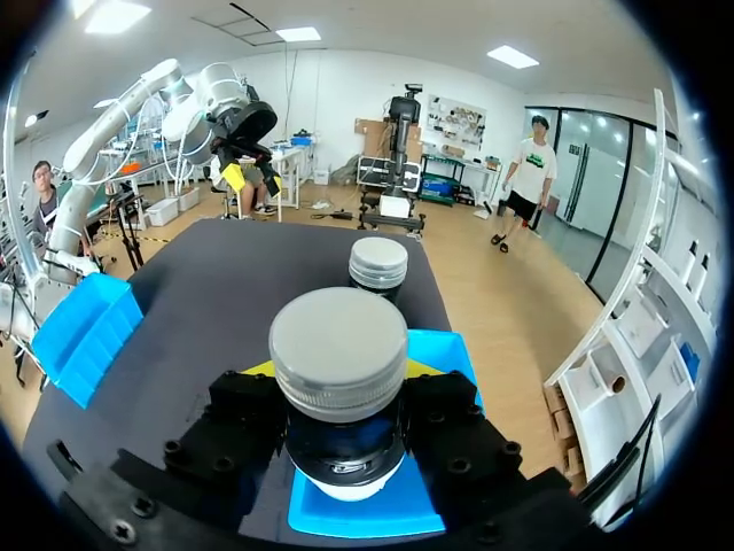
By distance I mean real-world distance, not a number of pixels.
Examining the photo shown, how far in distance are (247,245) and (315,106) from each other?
3.905 m

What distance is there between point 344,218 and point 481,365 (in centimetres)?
204.3

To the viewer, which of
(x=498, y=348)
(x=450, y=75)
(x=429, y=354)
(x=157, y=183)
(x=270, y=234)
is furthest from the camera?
(x=157, y=183)

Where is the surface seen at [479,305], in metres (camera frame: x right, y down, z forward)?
(0.949, 0.283, 1.625)

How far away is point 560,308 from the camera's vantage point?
1.599m

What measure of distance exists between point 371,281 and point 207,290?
374 mm

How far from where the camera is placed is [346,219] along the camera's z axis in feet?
8.736

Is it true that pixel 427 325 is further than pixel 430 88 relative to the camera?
No

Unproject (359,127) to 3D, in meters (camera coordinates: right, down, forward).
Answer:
(0.107, -2.297, 3.509)

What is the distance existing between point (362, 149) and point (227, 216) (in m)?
2.512

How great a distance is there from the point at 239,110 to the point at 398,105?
2157 mm

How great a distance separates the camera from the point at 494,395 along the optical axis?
1.001m

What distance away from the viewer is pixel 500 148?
136.75 inches

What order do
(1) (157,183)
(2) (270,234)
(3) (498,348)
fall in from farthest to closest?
(1) (157,183) → (3) (498,348) → (2) (270,234)

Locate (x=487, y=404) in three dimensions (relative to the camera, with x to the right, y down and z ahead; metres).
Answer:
(0.694, 0.703, 0.960)

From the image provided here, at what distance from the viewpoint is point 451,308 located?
1591 millimetres

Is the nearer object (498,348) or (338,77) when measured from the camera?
(498,348)

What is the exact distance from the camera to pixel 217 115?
0.325 metres

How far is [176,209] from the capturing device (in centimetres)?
238.1

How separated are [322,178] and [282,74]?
212.9cm

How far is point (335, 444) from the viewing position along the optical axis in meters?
0.070

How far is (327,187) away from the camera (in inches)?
143.37
